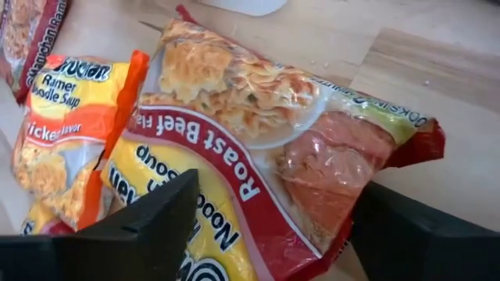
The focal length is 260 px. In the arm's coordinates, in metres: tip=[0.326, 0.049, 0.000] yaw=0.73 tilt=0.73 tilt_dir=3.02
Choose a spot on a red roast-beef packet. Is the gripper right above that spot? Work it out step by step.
Red roast-beef packet: at (266, 157)
Spot straight below the gripper: (272, 183)
Gap right in the image ≈ 0.008 m (measured parallel to the ground, though from here the point appears left of the landing spot)
Gap up in the image ≈ 0.009 m
Image right, in the arm's axes = (cos(yaw), sin(yaw)) = (cos(0.73), sin(0.73)) = (0.745, 0.667)
Image up, in the arm's axes = (-sin(yaw), cos(yaw)) = (-0.667, 0.745)
Move = gap right * image right + gap up * image up = 0.008 * (0.745, 0.667) + 0.009 * (-0.667, 0.745) = (0.000, 0.012) m
Target = tip + move = (0.326, 0.049) + (0.000, 0.012) = (0.326, 0.061) m
Distance to move = sqrt(0.000^2 + 0.012^2) = 0.012 m
Lined up (within 0.02 m)? 0.012 < 0.02, so yes
